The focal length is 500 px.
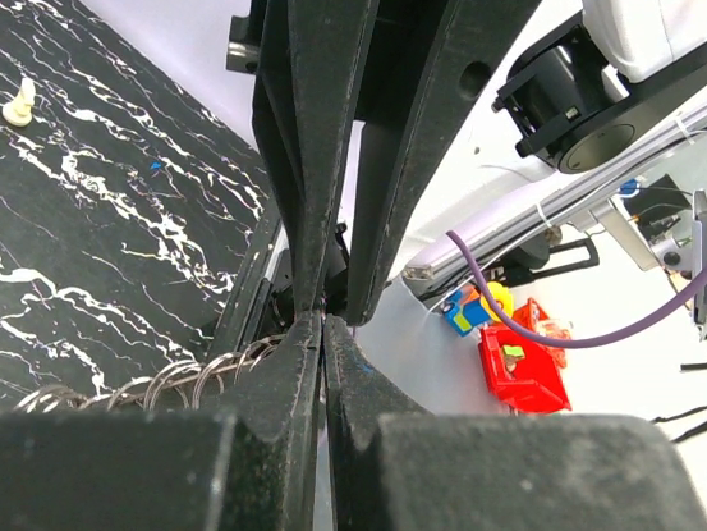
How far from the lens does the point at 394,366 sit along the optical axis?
722 mm

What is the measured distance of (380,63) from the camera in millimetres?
139

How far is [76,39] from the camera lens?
0.580 metres

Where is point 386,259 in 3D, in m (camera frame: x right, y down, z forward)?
(0.010, -0.002, 0.148)

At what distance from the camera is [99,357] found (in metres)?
0.404

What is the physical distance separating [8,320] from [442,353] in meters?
0.640

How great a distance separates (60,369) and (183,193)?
0.264 meters

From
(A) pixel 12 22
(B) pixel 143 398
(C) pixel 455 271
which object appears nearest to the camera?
(B) pixel 143 398

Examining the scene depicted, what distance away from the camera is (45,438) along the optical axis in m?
0.032

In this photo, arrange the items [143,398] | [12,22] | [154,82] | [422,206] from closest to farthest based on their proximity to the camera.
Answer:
1. [143,398]
2. [422,206]
3. [12,22]
4. [154,82]

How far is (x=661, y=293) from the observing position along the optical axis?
8.474 feet

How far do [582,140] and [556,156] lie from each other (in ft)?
0.071

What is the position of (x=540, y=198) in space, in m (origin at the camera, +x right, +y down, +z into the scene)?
(0.288, -0.103, 0.788)

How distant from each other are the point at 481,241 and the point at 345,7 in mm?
755

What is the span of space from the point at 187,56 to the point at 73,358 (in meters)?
0.469

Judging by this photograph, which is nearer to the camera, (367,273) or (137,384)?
(367,273)

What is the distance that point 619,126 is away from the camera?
369 millimetres

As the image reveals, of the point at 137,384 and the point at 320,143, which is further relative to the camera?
the point at 137,384

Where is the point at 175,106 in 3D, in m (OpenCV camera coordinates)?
(-0.237, -0.212, 0.654)

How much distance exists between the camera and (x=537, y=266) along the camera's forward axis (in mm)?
1843

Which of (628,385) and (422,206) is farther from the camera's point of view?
(628,385)

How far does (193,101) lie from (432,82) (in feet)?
2.111

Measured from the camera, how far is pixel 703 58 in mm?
330
